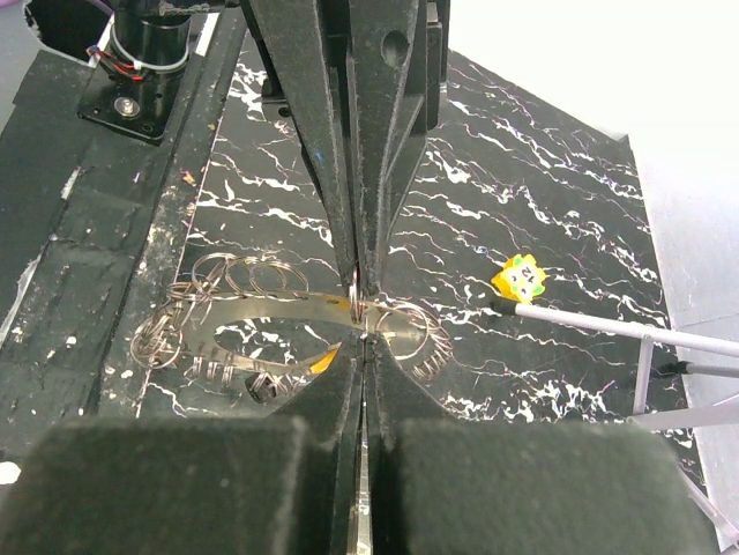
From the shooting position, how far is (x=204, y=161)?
0.431m

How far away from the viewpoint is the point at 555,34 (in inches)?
27.70

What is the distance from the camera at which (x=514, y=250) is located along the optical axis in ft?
1.926

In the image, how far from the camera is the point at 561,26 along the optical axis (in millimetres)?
691

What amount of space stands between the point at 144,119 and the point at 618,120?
32.45 inches

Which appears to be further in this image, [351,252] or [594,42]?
[594,42]

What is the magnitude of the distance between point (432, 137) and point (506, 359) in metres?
0.296

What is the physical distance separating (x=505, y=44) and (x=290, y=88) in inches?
28.04

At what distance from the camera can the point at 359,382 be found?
100 mm

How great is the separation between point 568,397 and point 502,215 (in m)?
0.242

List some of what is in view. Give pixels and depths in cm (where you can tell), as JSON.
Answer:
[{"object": "keyring", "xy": [259, 306]}, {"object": "arm bases", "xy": [144, 59], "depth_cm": 40.9}, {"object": "yellow dotted cube", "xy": [517, 278], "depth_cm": 54.4}]

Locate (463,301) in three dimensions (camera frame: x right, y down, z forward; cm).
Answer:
(10.6, 2.2, 51.4)

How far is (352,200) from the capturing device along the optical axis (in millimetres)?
151

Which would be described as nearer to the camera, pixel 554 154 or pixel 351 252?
pixel 351 252

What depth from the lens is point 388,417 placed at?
0.079 meters

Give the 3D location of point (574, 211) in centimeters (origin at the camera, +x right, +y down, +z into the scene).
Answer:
(31.0, -10.8, 68.3)

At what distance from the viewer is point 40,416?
0.306 metres
